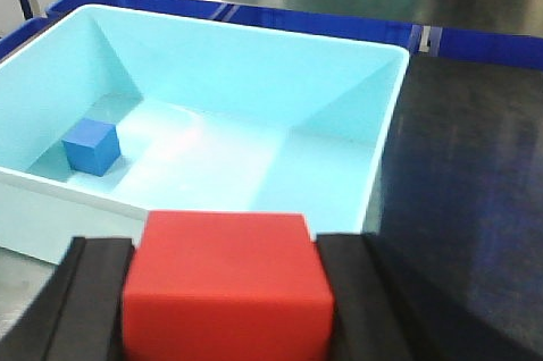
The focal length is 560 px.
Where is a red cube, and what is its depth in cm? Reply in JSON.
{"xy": [227, 297], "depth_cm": 8.8}
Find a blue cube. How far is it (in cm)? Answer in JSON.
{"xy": [91, 144], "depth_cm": 48.0}
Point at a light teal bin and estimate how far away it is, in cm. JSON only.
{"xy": [235, 116], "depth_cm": 56.1}
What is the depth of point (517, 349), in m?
0.075
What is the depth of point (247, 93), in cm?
54.2
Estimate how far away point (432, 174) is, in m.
0.492
